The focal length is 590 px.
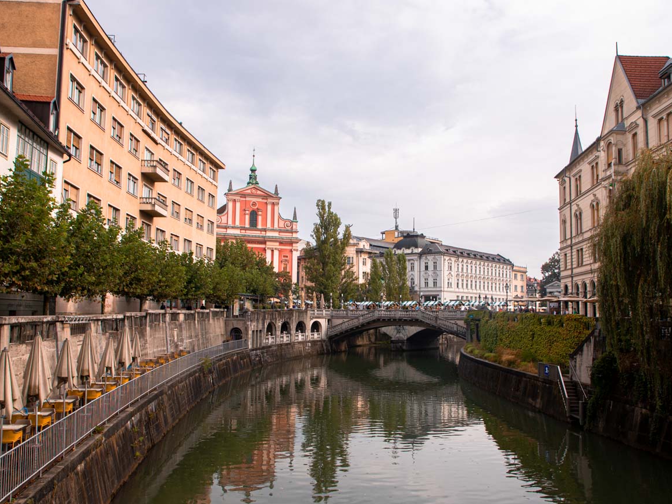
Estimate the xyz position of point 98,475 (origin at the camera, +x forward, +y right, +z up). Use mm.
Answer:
(14642, -5880, -5536)

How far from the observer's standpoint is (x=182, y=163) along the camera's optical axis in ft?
168

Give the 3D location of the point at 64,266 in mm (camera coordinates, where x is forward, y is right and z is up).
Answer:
(18236, -8273, -453)

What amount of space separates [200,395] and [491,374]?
18.3 metres

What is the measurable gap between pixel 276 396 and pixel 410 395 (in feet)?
30.0

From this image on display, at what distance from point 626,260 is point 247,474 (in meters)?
14.6

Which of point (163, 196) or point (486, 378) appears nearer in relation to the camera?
point (486, 378)

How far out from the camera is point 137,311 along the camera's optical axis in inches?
1603

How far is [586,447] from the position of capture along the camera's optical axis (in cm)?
2279

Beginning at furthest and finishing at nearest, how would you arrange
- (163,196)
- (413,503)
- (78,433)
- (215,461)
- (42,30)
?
1. (163,196)
2. (42,30)
3. (215,461)
4. (413,503)
5. (78,433)

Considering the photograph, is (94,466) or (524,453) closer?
(94,466)

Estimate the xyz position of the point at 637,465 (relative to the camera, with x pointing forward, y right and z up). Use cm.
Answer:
(1978, 1034, -730)

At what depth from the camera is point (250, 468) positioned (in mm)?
20651

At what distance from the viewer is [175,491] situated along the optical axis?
59.0 ft

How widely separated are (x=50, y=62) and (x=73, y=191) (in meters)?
6.35

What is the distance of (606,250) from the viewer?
20.1 meters

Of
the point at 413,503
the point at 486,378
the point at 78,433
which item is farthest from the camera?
the point at 486,378

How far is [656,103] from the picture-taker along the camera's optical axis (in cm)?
3364

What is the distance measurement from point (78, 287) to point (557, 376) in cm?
2090

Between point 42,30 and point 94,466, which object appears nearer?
point 94,466

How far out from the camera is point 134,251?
28.9 metres

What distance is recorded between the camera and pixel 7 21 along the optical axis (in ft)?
101

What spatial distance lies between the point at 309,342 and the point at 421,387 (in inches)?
947
